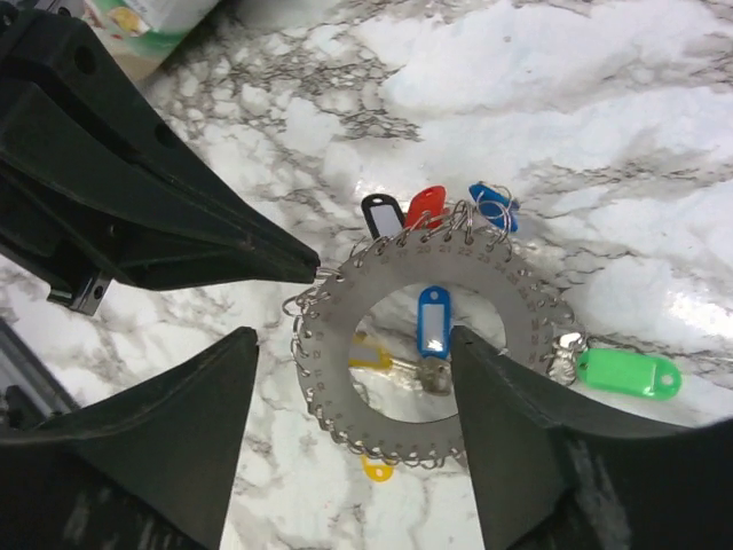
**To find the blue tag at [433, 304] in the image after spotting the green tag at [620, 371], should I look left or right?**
Left.

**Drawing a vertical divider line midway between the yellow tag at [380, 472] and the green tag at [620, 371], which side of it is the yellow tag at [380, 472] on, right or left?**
Left.

